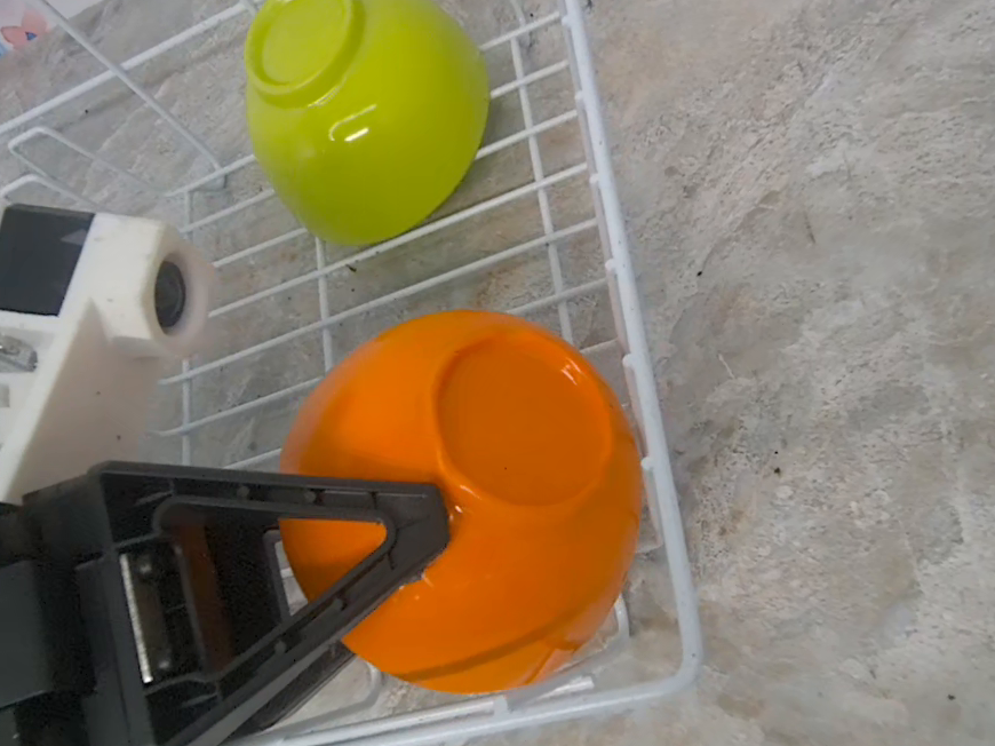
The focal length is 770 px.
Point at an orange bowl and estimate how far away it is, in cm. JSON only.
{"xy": [509, 486], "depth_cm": 21.0}
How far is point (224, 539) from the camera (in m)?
0.22
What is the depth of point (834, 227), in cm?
30.2
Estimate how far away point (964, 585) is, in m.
0.26
